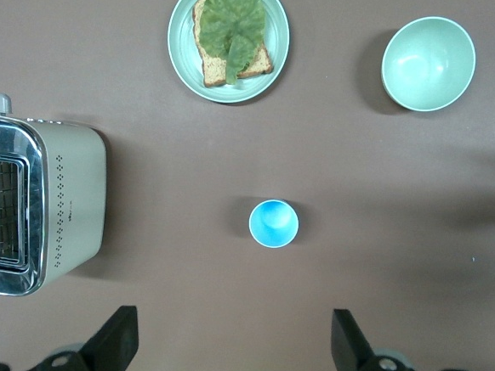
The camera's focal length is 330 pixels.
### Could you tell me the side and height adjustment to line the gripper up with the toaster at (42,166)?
Move the gripper 27.3 centimeters to the left and 8.5 centimeters up.

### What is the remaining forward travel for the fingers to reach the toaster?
I'd say 27.8 centimeters.

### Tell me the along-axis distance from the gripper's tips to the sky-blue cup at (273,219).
Roughly 43.3 centimeters.

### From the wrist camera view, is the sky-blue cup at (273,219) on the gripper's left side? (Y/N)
N.

